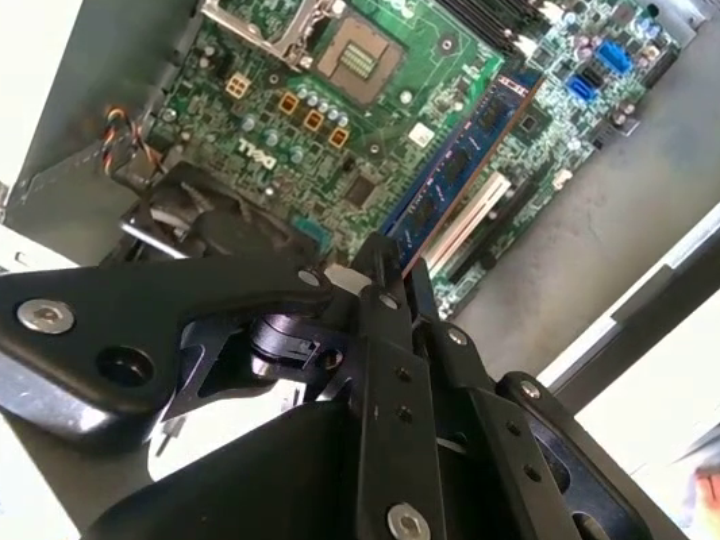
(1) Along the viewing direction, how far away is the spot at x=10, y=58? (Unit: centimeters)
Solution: Close to 19.1 cm.
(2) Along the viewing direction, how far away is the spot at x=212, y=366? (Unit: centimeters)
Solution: Close to 10.0 cm.
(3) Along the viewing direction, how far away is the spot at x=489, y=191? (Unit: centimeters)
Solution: Close to 34.8 cm.
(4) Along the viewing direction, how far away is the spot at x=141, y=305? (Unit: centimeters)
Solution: Close to 8.1 cm.
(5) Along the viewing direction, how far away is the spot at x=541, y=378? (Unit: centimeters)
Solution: Close to 24.7 cm.
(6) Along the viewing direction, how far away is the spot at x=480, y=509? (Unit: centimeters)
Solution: Close to 7.8 cm.
